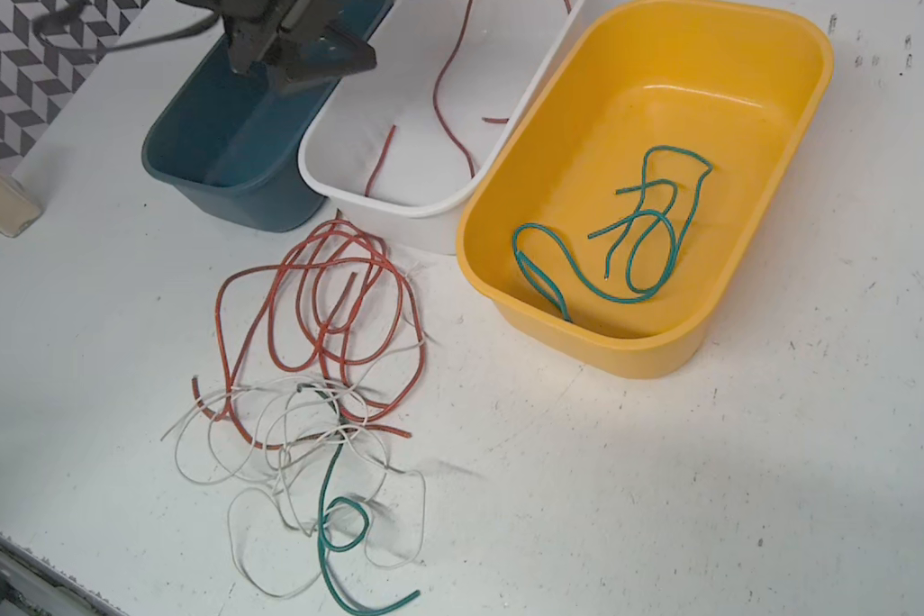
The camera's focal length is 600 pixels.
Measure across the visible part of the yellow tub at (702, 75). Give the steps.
Real size ≈ 16.2 cm
Edge pixels: (530, 110), (758, 222)
Apparent size = √((758 − 530)² + (222 − 110)²) = 254 px
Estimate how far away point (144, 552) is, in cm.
42.4
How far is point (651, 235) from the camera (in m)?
0.40
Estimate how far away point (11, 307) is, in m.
0.60
